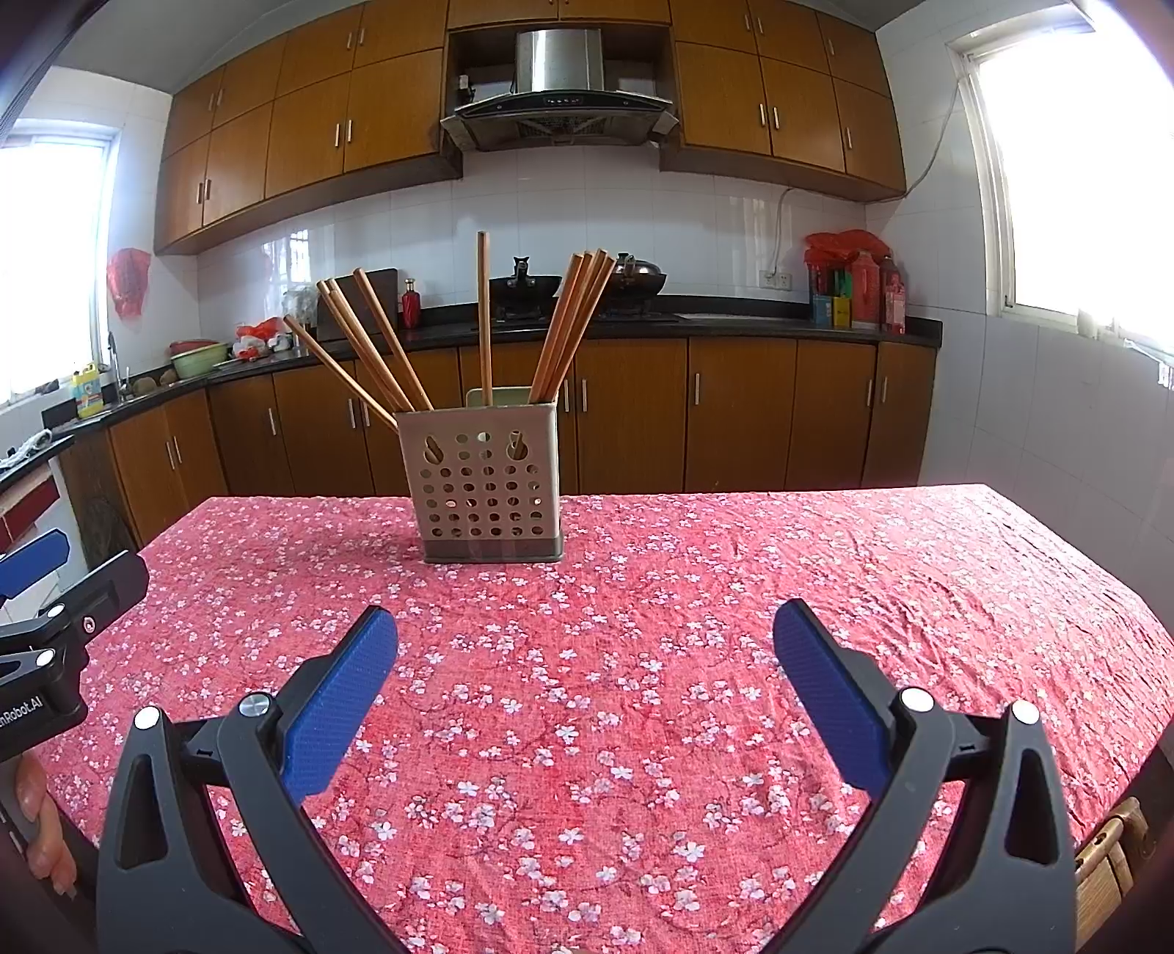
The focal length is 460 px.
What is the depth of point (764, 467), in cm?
163.1
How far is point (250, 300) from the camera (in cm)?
177.2
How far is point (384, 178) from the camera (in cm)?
146.7
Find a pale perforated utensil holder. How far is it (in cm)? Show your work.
Pixel: (483, 468)
Edge pixels: (410, 488), (558, 481)
Apparent size = sqrt((558 - 410)^2 + (488 - 481)^2) = 148 px
Real size ≈ 12.8 cm
Depth = focal length * real size / apparent size = 460 * 12.8 / 148 = 39.8 cm
